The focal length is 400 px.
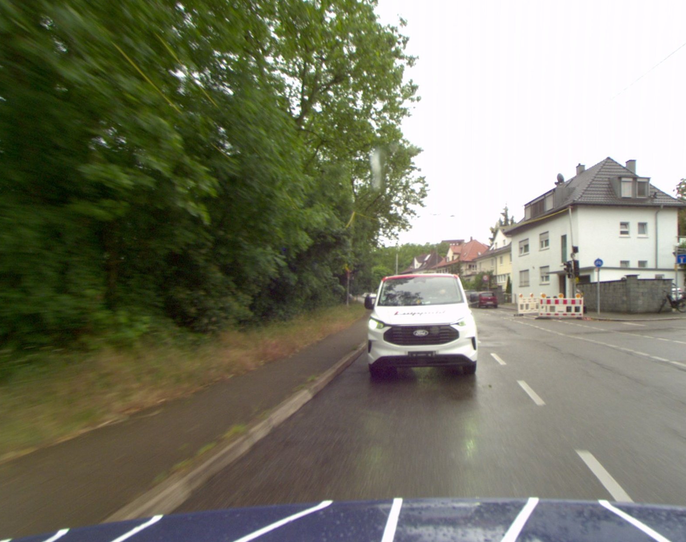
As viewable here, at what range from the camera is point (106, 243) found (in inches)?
271

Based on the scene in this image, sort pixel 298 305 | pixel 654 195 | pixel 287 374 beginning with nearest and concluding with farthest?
1. pixel 287 374
2. pixel 298 305
3. pixel 654 195

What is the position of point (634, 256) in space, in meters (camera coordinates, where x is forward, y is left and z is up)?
(26.96, -21.59, 1.07)

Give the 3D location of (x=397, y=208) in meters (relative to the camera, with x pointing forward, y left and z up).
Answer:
(31.35, -4.53, 4.81)

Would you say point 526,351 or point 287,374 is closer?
point 287,374

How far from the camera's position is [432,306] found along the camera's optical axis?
306 inches

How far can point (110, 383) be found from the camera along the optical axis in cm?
561

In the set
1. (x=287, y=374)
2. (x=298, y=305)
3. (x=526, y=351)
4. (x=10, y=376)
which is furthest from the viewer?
(x=298, y=305)

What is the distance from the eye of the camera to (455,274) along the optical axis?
67846 mm

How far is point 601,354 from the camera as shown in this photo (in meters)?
8.75

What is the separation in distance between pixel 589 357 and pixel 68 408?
9573mm

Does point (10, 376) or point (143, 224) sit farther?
point (143, 224)

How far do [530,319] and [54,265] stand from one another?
19738 mm

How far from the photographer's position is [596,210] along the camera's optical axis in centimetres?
2733

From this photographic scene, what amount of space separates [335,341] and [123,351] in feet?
22.1

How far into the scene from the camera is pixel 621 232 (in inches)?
1067

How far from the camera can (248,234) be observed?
920 centimetres

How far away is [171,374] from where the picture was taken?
21.1 feet

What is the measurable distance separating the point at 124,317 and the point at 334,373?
3691 mm

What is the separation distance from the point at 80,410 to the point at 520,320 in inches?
749

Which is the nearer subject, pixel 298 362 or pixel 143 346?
pixel 143 346

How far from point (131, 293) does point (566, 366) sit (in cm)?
831

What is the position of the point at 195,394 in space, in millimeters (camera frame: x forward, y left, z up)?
(5930, 2027, -1770)
